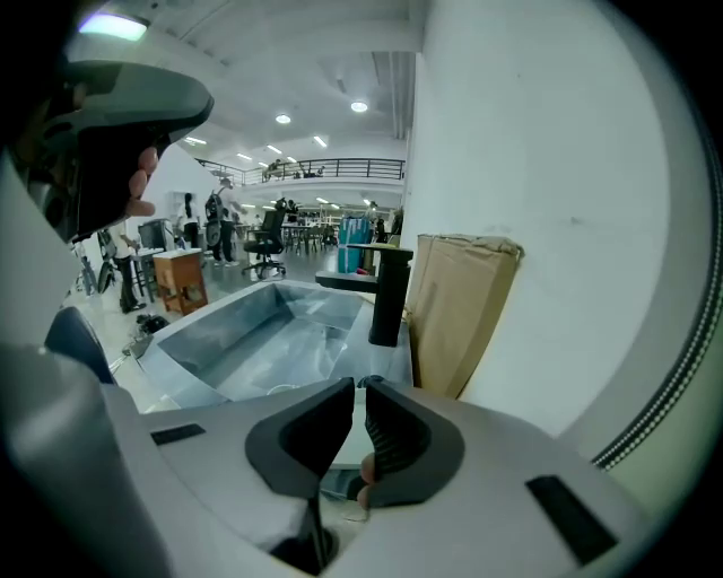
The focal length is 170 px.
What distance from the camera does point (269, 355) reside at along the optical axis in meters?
0.41

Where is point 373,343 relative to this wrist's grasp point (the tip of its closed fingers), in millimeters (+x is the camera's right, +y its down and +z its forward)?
(27, 46, 198)

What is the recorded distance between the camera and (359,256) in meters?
2.78

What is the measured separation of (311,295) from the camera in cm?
56.7

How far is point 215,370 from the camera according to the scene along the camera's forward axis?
0.31 m

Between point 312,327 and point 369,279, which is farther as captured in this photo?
point 312,327

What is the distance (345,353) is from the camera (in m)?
0.27

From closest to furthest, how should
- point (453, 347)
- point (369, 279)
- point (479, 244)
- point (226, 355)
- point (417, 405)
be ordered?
point (417, 405) < point (479, 244) < point (453, 347) < point (369, 279) < point (226, 355)

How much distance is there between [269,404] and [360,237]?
9.044 feet

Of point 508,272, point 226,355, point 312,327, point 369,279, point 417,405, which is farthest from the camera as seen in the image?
point 312,327

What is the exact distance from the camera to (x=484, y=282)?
0.13m

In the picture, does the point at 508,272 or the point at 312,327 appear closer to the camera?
the point at 508,272

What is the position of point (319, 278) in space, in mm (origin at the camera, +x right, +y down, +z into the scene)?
(-73, -20, 279)

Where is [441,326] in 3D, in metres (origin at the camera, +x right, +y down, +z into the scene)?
(0.114, 0.053, 0.229)

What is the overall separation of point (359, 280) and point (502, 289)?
0.652 ft

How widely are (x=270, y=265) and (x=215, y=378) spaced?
104.95 inches

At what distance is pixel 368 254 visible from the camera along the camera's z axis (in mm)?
2658

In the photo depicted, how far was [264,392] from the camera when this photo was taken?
0.996 ft

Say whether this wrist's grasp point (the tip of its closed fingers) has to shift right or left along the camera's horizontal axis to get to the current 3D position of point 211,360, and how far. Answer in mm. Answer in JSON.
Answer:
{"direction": "left", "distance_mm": 381}

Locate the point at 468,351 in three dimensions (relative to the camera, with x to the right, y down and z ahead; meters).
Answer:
(0.101, 0.059, 0.141)

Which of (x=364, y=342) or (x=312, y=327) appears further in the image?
(x=312, y=327)

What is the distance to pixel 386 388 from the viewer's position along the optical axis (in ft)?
0.28

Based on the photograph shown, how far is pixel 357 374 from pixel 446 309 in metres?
0.16

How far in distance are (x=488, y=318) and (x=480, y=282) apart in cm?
3.4

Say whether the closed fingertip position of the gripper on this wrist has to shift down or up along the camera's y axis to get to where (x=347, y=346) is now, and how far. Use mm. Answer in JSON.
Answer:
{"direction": "down", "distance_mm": 48}

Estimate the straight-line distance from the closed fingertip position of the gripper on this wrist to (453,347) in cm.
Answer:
13.0

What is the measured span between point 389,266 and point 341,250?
2596 millimetres
